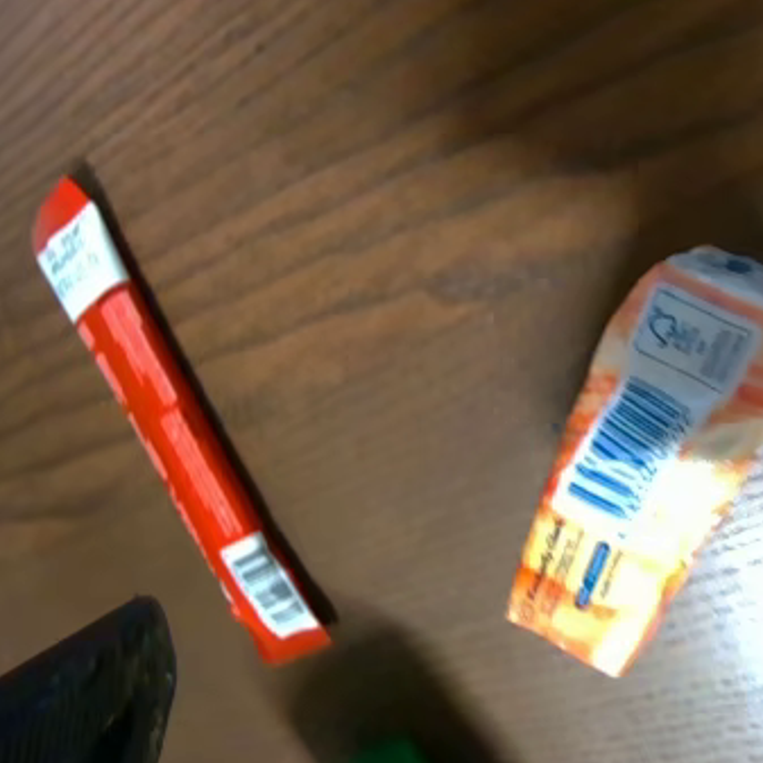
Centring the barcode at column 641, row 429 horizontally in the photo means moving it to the left.
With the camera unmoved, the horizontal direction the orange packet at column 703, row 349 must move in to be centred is left.
